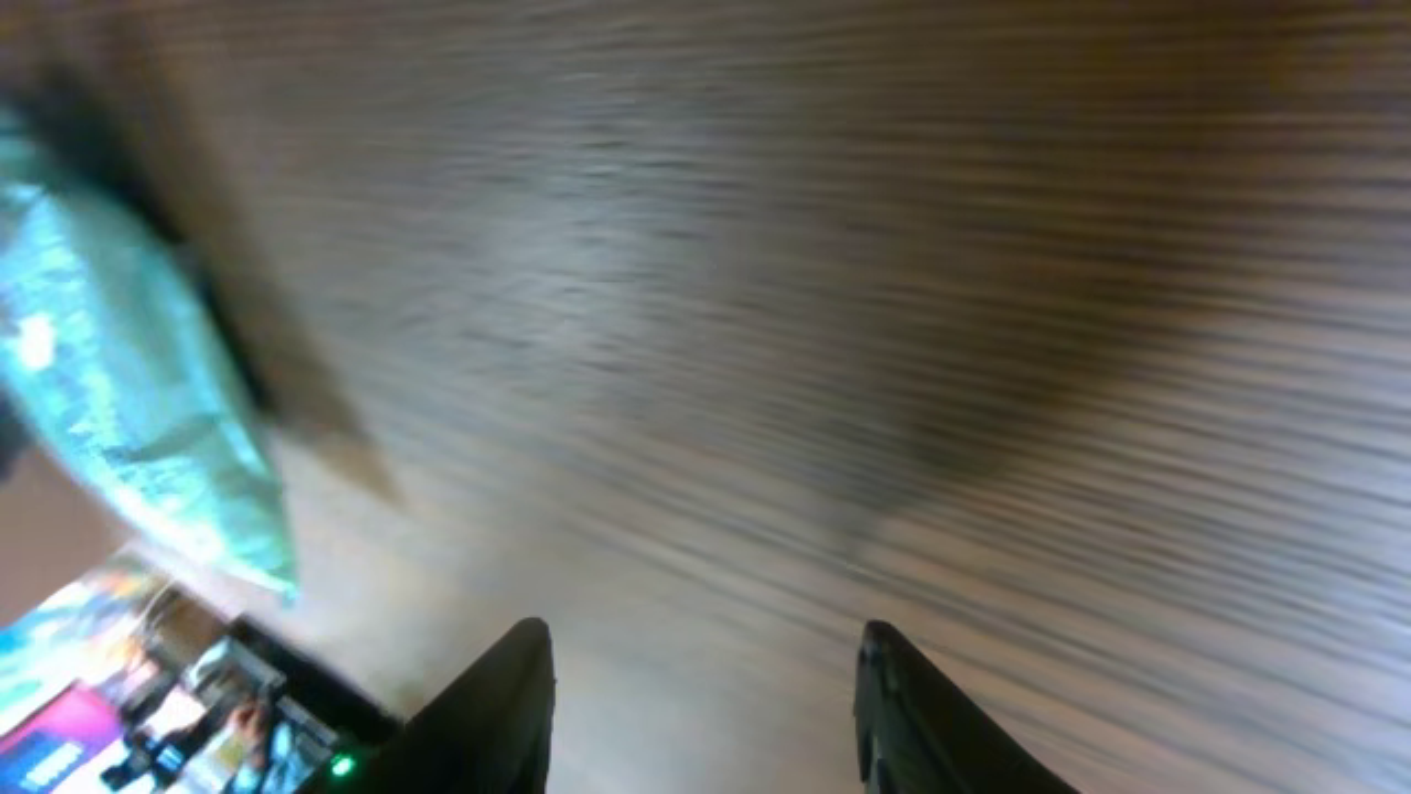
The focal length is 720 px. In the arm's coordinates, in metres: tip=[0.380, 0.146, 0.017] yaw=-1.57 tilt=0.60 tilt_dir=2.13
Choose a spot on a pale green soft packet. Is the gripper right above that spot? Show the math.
Pale green soft packet: at (120, 382)
Where the gripper would land: (782, 523)
Error right in the image ≈ -0.156 m
Error up in the image ≈ -0.020 m, after correcting for the viewing angle (in raw pixels, the point is above the landing spot)
Image right, in the arm's axes = (cos(yaw), sin(yaw)) = (cos(-1.57), sin(-1.57)) = (0.001, -1.000)
Image up, in the arm's axes = (-sin(yaw), cos(yaw)) = (1.000, 0.001)
Move = error right × image right + error up × image up = -0.156 × (0.001, -1.000) + (-0.020) × (1.000, 0.001) = (-0.020, 0.156) m
New position = tip + move = (0.380, 0.146) + (-0.020, 0.156) = (0.360, 0.302) m
Length of the move = √((-0.020)² + 0.156²) = 0.157 m
Lined up (within 0.02 m)? 0.157 ≥ 0.02, so no
